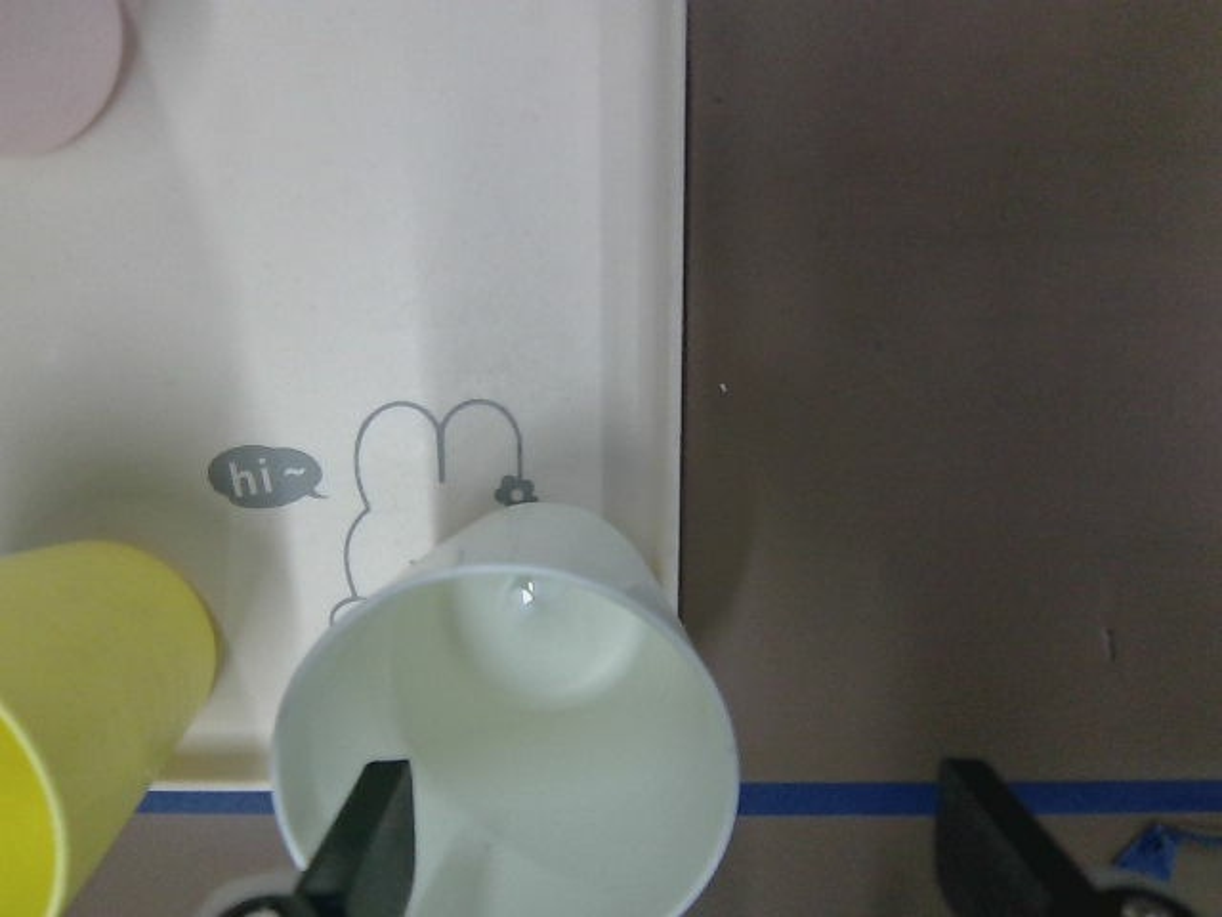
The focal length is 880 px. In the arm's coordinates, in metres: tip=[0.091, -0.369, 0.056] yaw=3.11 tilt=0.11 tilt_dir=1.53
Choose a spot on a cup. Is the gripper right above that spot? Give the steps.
Cup: at (107, 644)
Going straight down, the gripper lands at: (669, 666)
Error right in the image ≈ -0.117 m
Error up in the image ≈ 0.016 m
Image right, in the arm's axes = (cos(yaw), sin(yaw)) = (cos(3.11), sin(3.11)) = (-1.000, 0.032)
Image up, in the arm's axes = (-sin(yaw), cos(yaw)) = (-0.032, -1.000)
Move = error right × image right + error up × image up = -0.117 × (-1.000, 0.032) + 0.016 × (-0.032, -1.000) = (0.116, -0.020) m
New position = tip + move = (0.091, -0.369) + (0.116, -0.020) = (0.207, -0.389) m
Distance to move = √(0.116² + (-0.020)²) = 0.118 m
Lined up (within 0.02 m)? 0.118 ≥ 0.02, so no
